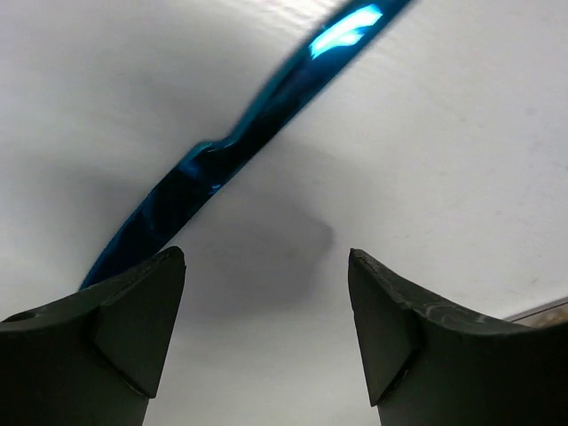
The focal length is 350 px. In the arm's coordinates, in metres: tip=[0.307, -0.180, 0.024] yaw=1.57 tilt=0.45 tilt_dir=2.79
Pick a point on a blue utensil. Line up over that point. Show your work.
Blue utensil: at (209, 164)
Where the gripper would land: (261, 240)
Offset right in the image ≈ -0.020 m
Offset up in the image ≈ 0.038 m
Image right, in the arm's axes = (cos(yaw), sin(yaw)) = (cos(1.57), sin(1.57)) = (0.001, 1.000)
Image up, in the arm's axes = (-sin(yaw), cos(yaw)) = (-1.000, 0.001)
Move = offset right × image right + offset up × image up = -0.020 × (0.001, 1.000) + 0.038 × (-1.000, 0.001) = (-0.038, -0.020) m
Goal = tip + move = (0.307, -0.180) + (-0.038, -0.020) = (0.269, -0.200) m
Length of the move = √((-0.038)² + (-0.020)²) = 0.043 m
Lined up before the move (within 0.02 m)? 0.043 ≥ 0.02, so no
